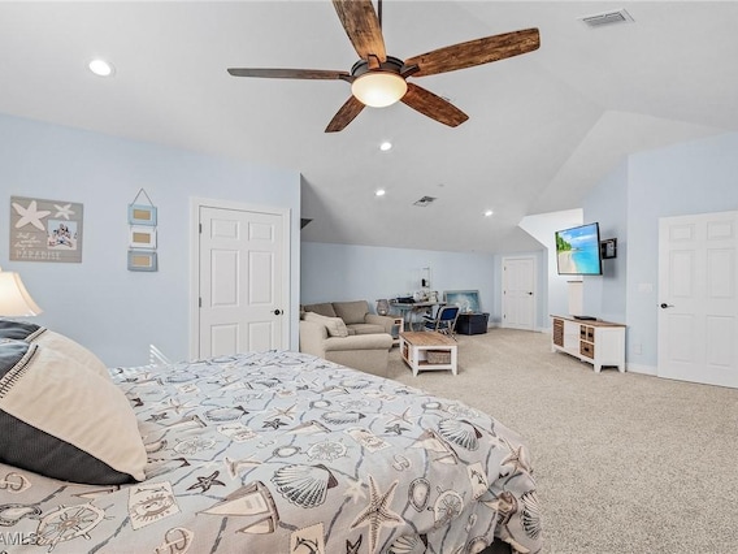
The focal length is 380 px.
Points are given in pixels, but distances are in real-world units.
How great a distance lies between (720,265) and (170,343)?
6121mm

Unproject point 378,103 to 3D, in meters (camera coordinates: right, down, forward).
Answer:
(0.05, -0.99, 2.20)

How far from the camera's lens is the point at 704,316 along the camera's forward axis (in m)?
4.61

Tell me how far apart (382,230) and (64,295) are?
16.5ft

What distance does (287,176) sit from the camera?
4.58m

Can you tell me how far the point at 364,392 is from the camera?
1721 mm

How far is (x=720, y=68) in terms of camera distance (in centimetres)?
312

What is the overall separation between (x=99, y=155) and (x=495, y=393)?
4.53 metres

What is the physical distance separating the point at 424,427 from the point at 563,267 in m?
5.92

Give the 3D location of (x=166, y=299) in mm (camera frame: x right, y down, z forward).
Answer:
(-1999, 225, 3775)

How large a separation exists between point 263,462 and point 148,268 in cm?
324

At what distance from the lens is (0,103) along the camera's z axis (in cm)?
299

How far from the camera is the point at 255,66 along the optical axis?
3.17 meters

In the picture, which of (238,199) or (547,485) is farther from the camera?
(238,199)

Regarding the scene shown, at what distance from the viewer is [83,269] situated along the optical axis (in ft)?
11.0

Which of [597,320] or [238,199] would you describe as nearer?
[238,199]

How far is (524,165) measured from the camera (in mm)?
5815

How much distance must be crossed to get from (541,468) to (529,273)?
767 cm

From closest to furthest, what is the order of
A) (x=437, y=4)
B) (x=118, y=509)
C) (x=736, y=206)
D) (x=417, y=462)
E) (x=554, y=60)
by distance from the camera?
1. (x=118, y=509)
2. (x=417, y=462)
3. (x=437, y=4)
4. (x=554, y=60)
5. (x=736, y=206)

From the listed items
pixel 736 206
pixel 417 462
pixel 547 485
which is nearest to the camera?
pixel 417 462

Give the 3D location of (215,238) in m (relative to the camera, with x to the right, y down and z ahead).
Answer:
(-1.64, -0.41, 4.06)

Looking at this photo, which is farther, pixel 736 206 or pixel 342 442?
pixel 736 206

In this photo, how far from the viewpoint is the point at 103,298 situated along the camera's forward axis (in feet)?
11.3
